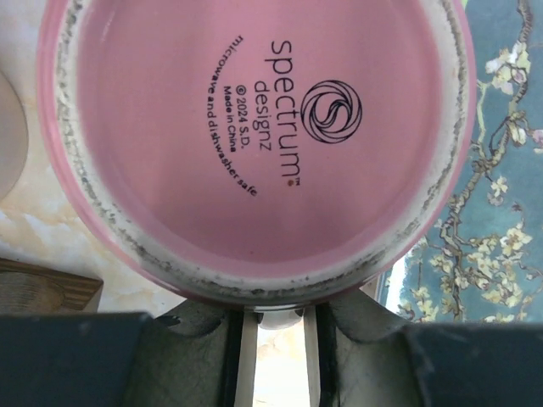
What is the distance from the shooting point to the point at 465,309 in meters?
0.207

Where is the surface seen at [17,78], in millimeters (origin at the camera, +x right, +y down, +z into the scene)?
(-114, -56, 166)

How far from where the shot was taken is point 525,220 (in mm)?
199

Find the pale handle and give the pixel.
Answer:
[286, 319]

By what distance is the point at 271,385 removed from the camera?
212mm

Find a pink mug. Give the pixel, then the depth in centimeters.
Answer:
(254, 127), 8.0 centimeters

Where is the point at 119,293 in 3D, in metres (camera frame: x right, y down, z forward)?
(-0.079, 0.047, 0.191)

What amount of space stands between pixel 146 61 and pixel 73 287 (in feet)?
0.465

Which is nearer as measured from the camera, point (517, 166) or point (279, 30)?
point (279, 30)

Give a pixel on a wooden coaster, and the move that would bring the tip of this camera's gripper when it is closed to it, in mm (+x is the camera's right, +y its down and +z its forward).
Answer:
(8, 290), offset (-123, 20, 19)

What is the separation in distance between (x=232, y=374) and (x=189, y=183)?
4.4cm

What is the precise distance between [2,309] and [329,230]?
0.535ft

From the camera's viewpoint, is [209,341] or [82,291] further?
[82,291]

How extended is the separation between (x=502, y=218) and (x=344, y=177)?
161 millimetres

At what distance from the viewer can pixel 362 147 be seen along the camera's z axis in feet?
0.268

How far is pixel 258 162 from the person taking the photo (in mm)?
81

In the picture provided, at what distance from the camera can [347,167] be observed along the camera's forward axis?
0.082 meters

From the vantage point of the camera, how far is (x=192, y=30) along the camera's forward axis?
76 millimetres

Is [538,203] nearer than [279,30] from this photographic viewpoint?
No

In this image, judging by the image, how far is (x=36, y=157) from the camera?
0.174 metres
